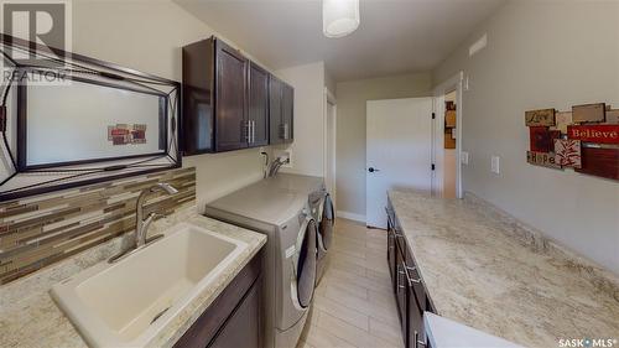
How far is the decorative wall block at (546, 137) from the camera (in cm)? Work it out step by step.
Edge pixels: (529, 135), (560, 135)
Real size ≈ 17.4 cm
Apparent size = 560 − 529 = 31 px
Focal length ≈ 210 px
Distance from the camera = focal length × real size / apparent size = 210 × 17.4 / 31 = 117.9 cm
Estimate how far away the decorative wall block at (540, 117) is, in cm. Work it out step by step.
Edge pixels: (524, 117), (555, 117)
Real size ≈ 17.2 cm
Apparent size = 555 − 524 = 31 px
Distance from the camera = focal length × real size / apparent size = 210 × 17.2 / 31 = 116.5 cm
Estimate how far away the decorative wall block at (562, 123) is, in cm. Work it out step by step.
Edge pixels: (563, 110), (563, 133)
Real size ≈ 11.4 cm
Apparent size = 133 − 110 = 23 px
Distance from the camera = focal length × real size / apparent size = 210 × 11.4 / 23 = 104.1 cm
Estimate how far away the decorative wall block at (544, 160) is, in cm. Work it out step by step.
Edge pixels: (526, 161), (561, 166)
Real size ≈ 19.3 cm
Apparent size = √((561 − 526)² + (166 − 161)²) = 35 px
Distance from the camera = focal length × real size / apparent size = 210 × 19.3 / 35 = 115.8 cm
